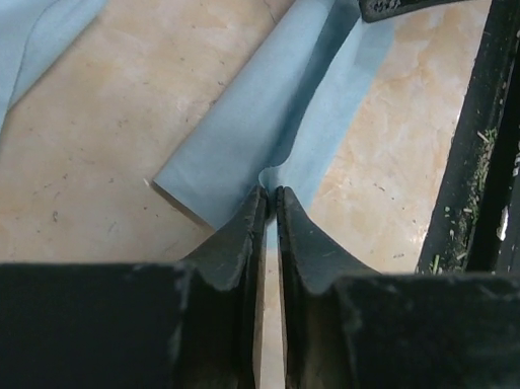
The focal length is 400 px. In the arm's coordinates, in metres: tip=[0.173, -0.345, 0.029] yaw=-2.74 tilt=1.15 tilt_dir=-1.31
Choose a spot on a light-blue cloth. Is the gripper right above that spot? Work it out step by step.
Light-blue cloth: at (275, 130)
Spot straight below the gripper: (259, 203)
Error right in the image ≈ 0.004 m
Error up in the image ≈ 0.030 m
Image right, in the arm's axes = (cos(yaw), sin(yaw)) = (cos(-2.74), sin(-2.74)) = (-0.920, -0.391)
Image up, in the arm's axes = (-sin(yaw), cos(yaw)) = (0.391, -0.920)
Move = error right × image right + error up × image up = 0.004 × (-0.920, -0.391) + 0.030 × (0.391, -0.920) = (0.008, -0.029) m
New position = tip + move = (0.173, -0.345) + (0.008, -0.029) = (0.181, -0.374) m
Length of the move = √(0.008² + (-0.029)²) = 0.030 m
Lined up (within 0.02 m)? 0.030 ≥ 0.02, so no
